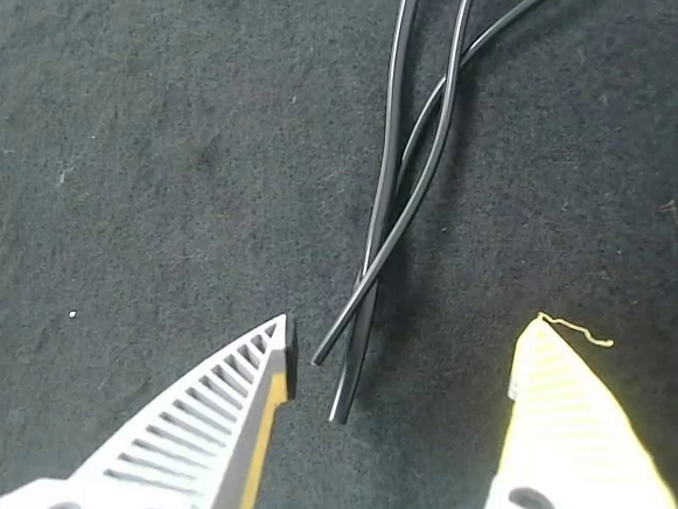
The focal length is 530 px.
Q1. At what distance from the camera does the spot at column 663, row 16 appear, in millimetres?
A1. 147

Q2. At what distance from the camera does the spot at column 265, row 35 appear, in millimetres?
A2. 181

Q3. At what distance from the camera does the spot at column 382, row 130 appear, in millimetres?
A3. 163

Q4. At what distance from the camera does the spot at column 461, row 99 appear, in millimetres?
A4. 158

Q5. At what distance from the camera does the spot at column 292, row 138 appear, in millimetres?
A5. 170

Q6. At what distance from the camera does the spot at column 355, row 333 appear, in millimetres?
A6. 152

